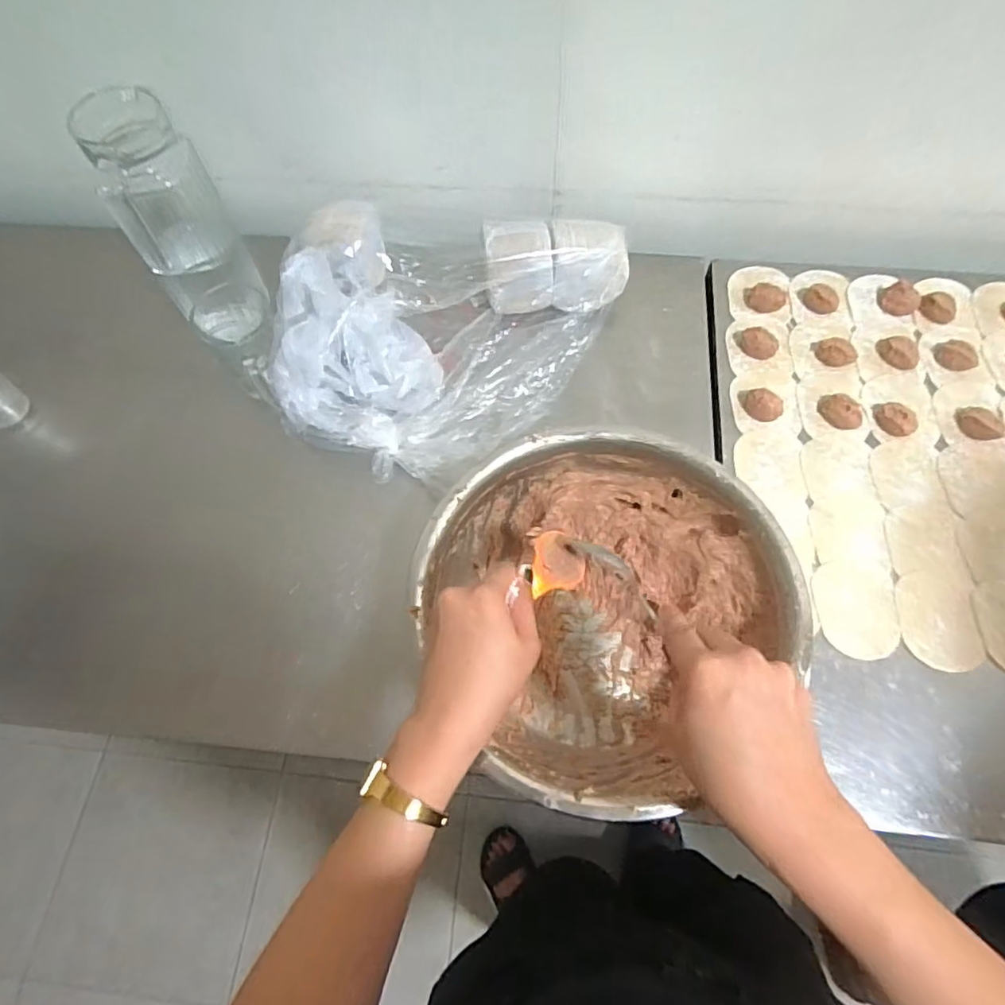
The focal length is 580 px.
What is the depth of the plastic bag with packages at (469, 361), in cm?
63.4
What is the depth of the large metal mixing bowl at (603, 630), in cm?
48.9
